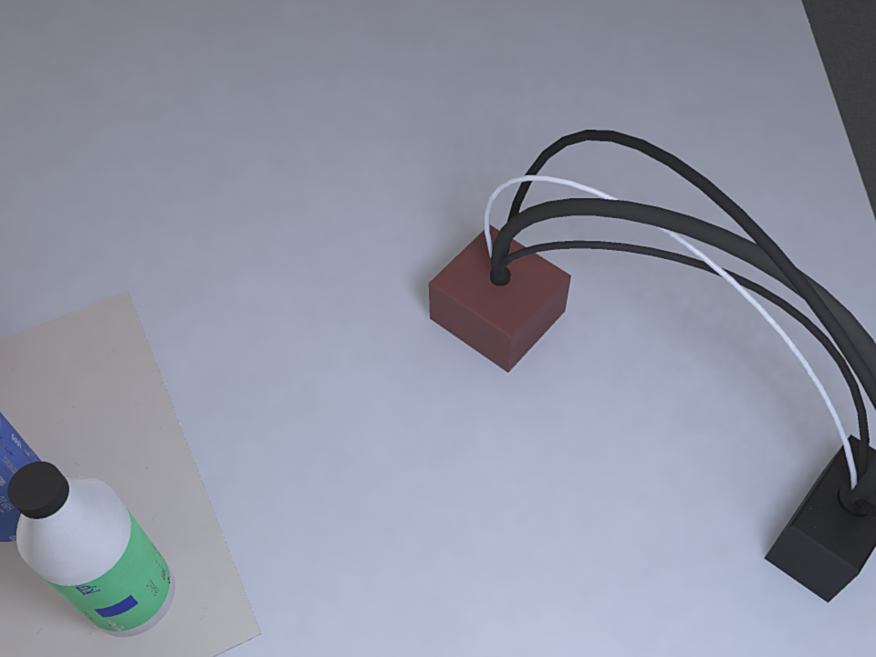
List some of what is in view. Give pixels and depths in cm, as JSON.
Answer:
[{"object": "bottle", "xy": [90, 549], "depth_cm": 56.6}]

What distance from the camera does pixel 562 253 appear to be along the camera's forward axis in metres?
0.866

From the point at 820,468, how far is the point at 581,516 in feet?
0.640

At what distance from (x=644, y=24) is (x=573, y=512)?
1.910 ft

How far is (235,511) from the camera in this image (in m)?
0.732

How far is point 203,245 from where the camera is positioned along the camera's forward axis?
0.877 m

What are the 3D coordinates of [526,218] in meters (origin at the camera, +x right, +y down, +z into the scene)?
(0.064, -0.079, 0.678)

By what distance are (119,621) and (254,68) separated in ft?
1.963

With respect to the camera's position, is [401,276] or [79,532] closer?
[79,532]

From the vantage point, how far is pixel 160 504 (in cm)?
73.3

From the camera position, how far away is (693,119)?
0.958 metres

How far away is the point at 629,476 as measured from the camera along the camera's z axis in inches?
29.26

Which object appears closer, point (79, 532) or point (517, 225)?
point (79, 532)

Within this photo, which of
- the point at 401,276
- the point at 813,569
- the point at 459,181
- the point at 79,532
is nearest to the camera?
the point at 79,532

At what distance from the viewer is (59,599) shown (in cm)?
69.4

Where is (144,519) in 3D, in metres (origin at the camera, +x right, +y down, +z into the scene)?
(-0.225, 0.147, 0.727)

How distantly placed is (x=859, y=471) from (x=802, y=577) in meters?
0.092

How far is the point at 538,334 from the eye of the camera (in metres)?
0.803
